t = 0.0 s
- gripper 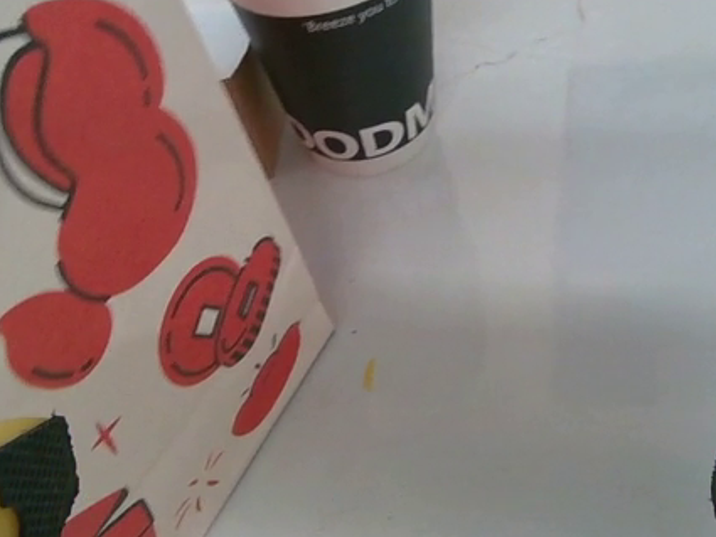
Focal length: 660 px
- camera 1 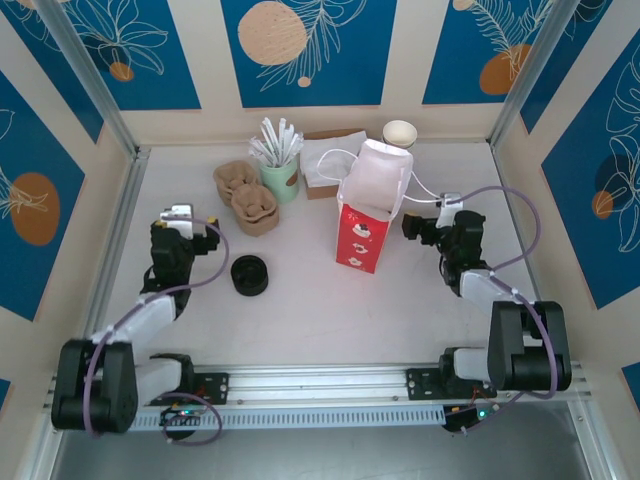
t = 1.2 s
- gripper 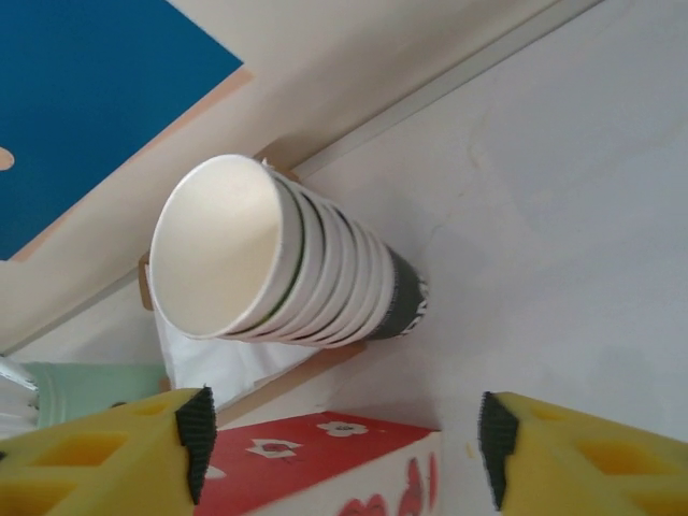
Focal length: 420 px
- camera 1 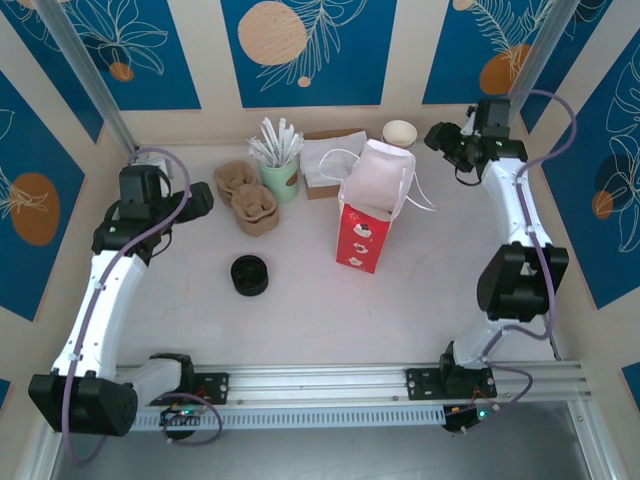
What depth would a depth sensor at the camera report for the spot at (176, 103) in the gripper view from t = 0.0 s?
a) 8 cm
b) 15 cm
b)
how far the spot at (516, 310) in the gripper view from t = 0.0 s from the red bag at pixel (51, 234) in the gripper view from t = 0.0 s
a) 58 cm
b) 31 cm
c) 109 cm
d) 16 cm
d)
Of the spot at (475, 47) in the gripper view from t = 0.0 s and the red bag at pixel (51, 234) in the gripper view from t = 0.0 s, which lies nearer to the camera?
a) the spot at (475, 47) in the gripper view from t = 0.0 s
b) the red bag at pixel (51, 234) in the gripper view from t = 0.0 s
b)
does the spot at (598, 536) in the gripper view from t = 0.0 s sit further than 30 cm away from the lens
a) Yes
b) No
b)
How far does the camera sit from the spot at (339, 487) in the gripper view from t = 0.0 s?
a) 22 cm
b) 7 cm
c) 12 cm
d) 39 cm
a)
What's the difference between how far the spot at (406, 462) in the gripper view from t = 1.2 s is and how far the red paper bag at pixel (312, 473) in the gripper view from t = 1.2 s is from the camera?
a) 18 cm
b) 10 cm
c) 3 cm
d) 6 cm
d)
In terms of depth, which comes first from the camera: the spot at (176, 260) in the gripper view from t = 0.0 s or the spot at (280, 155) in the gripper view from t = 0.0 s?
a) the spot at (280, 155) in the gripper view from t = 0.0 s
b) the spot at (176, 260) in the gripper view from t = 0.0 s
b)
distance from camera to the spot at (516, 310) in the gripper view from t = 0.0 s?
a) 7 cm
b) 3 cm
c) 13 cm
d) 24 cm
d)
